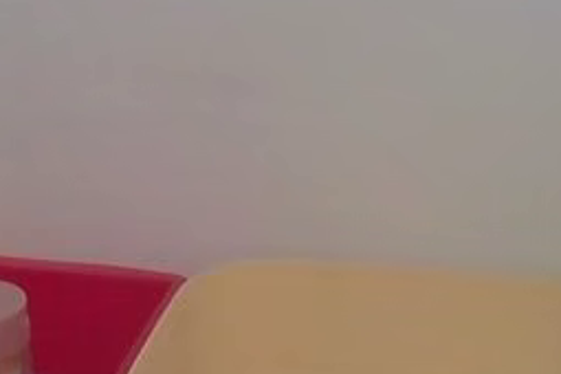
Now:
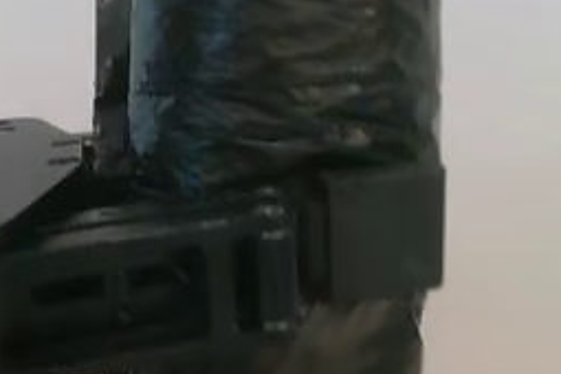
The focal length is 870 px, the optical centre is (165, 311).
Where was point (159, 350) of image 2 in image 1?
moved
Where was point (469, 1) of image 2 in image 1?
out of view
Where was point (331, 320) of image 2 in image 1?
moved
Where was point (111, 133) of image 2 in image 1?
moved
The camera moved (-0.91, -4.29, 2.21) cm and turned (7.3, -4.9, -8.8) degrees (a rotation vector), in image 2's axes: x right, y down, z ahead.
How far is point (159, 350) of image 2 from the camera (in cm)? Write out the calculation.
Match in image 1: it moved, so can't triangulate
Depth by eye ~ 10.3 cm
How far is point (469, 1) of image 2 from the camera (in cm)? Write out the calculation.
Match in image 1: out of view, so can't triangulate
Depth by eye ~ 37.5 cm
